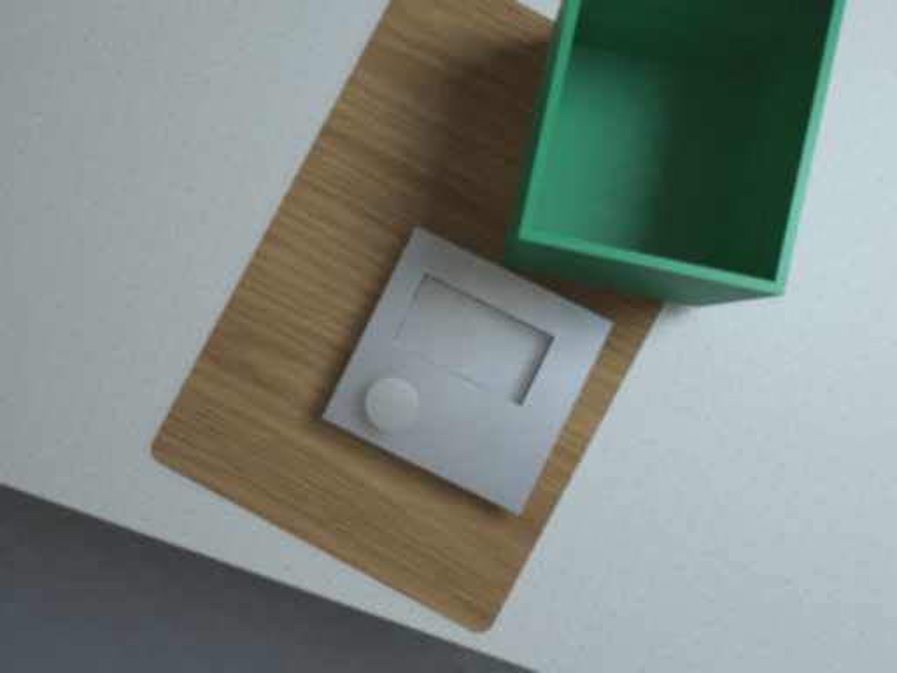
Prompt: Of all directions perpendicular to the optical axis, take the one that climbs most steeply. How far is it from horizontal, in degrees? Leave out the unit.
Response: 0

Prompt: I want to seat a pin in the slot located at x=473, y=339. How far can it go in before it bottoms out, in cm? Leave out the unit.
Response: 1.3

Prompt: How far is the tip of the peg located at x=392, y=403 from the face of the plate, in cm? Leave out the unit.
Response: 1.3

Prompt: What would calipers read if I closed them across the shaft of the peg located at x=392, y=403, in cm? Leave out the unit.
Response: 3.8

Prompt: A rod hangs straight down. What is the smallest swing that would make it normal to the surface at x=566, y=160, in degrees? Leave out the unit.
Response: 0

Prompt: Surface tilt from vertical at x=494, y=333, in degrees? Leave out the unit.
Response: 90

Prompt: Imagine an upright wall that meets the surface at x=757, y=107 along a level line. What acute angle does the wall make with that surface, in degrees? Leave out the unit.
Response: 0

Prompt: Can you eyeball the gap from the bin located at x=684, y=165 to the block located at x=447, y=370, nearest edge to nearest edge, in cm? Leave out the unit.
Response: 0.4

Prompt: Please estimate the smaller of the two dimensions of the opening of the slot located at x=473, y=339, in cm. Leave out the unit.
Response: 5.4

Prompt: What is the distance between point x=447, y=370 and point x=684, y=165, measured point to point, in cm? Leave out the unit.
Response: 23.0

